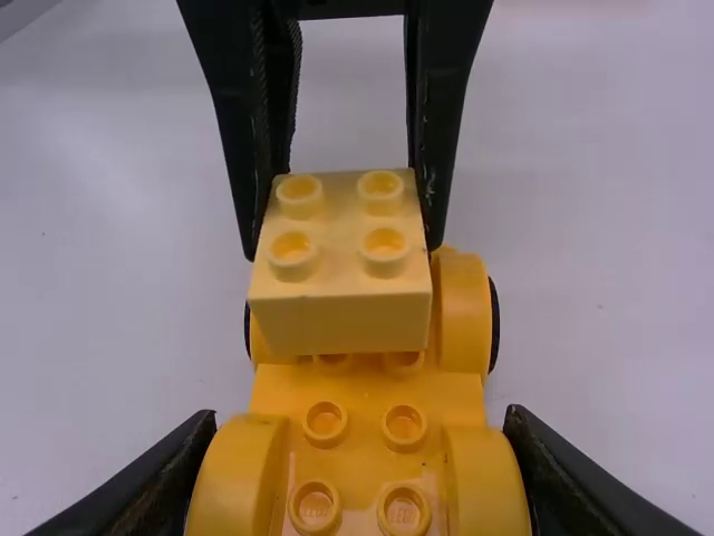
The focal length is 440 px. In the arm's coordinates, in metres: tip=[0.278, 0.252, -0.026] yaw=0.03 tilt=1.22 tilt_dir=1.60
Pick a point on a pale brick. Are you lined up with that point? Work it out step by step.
Pale brick: pixel (340, 318)
Spot straight below the gripper: (361, 433)
Gap right in the image ≈ -0.004 m
Gap up in the image ≈ 0.012 m
Image right, in the arm's axes = (cos(yaw), sin(yaw)) = (cos(0.03), sin(0.03)) = (1.000, 0.030)
Image up, in the arm's axes = (-sin(yaw), cos(yaw)) = (-0.030, 1.000)
Move = gap right × image right + gap up × image up = -0.004 × (1.000, 0.030) + 0.012 × (-0.030, 1.000) = (-0.004, 0.012) m
Goal = tip + move = (0.278, 0.252) + (-0.004, 0.012) = (0.274, 0.264) m
Distance to move = √((-0.004)² + 0.012²) = 0.013 m
Lined up (within 0.02 m)? 0.013 < 0.02, so yes
